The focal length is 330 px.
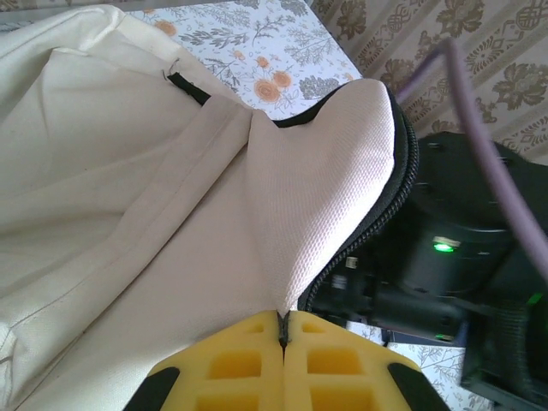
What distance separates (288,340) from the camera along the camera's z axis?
0.073m

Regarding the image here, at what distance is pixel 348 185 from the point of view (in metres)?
0.103

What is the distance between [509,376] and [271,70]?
465 mm

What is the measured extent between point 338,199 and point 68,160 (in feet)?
0.870

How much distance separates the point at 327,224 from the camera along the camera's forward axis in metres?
0.100

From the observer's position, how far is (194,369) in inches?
2.47

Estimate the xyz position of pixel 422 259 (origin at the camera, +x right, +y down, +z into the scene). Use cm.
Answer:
(5.8, 2.1, 13.3)

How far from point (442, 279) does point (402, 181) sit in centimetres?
5.6

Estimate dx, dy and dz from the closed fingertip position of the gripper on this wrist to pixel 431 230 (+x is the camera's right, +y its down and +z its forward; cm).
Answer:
(5.5, -2.5, 2.8)

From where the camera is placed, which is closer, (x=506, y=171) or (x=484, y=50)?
(x=506, y=171)

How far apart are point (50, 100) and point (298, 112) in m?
0.312

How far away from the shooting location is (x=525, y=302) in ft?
0.455

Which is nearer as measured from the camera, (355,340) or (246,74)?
(355,340)

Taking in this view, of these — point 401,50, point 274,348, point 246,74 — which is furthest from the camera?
point 401,50

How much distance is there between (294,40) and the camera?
558 millimetres

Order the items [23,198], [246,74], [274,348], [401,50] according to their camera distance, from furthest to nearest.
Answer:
1. [401,50]
2. [246,74]
3. [23,198]
4. [274,348]

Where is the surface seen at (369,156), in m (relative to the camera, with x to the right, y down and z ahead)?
(0.030, -0.016, 0.107)

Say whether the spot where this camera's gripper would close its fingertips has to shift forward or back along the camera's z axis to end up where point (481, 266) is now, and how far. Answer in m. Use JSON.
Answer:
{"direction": "forward", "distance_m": 0.037}

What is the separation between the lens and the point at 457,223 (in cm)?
11.7

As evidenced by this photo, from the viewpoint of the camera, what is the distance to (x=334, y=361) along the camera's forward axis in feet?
0.233

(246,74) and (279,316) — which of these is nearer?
(279,316)

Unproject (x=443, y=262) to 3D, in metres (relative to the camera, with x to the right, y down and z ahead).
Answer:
(0.066, 0.022, 0.131)

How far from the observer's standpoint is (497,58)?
0.484m

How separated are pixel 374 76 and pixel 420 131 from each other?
0.452 ft

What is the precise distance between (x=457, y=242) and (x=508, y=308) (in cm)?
5.1

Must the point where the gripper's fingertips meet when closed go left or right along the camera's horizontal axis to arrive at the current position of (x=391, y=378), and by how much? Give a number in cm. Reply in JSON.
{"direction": "right", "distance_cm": 1.8}

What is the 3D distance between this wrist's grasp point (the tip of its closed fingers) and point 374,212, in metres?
0.045
